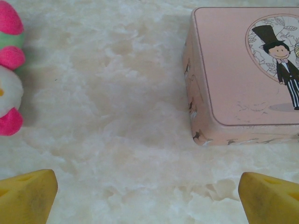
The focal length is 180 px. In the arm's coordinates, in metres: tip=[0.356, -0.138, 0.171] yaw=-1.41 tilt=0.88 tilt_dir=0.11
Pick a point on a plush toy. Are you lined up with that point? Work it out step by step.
Plush toy: pixel (9, 70)
Where the gripper would land if it went straight down: (139, 190)
Gap right in the picture ≈ -0.186 m
Gap up in the picture ≈ 0.152 m
Picture right, in the arm's axes = (cos(yaw), sin(yaw)) = (cos(-1.41), sin(-1.41)) = (0.160, -0.987)
Picture up, in the arm's axes = (-sin(yaw), cos(yaw)) = (0.987, 0.160)
Move = gap right × picture right + gap up × picture up = -0.186 × (0.160, -0.987) + 0.152 × (0.987, 0.160) = (0.120, 0.208) m
Target = tip + move = (0.356, -0.138) + (0.120, 0.208) = (0.476, 0.070) m
Length of the move = √(0.120² + 0.208²) = 0.240 m
Lined up (within 0.02 m)? 0.240 ≥ 0.02, so no
